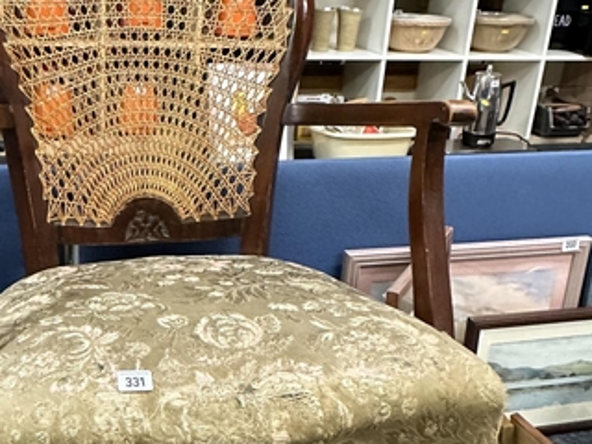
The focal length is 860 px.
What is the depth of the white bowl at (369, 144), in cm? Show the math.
Endpoints: (311, 142), (414, 142)
True span ~ 19.2 cm
Apparent span = 414 - 311 = 103 px
Depth = focal length * true span / apparent span = 860 * 19.2 / 103 = 160.3 cm
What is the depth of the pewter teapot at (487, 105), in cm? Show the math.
Endpoints: (489, 64), (488, 148)
True span ~ 19.2 cm
Apparent span = sqrt((489 - 488)**2 + (148 - 64)**2) = 84 px
Depth = focal length * true span / apparent span = 860 * 19.2 / 84 = 196.6 cm
